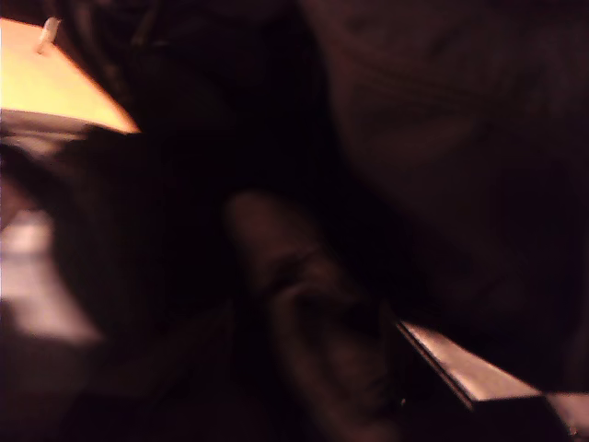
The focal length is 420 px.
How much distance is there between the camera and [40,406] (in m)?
0.056

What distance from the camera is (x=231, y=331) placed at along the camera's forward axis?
123 mm

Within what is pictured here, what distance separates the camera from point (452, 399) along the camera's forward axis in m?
0.083

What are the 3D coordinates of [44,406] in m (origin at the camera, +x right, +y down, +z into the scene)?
(-0.034, 0.025, 0.056)

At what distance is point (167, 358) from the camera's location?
0.299ft

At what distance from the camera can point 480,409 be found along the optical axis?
74 millimetres

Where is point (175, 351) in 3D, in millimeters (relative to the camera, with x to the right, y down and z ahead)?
(-28, 29, 94)

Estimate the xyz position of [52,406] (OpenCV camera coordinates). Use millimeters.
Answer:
(-33, 25, 56)

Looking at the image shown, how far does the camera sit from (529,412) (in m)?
0.061

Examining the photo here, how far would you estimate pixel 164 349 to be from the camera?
0.095 m

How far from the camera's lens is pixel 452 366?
0.089m

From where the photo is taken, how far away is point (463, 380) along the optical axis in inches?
3.26
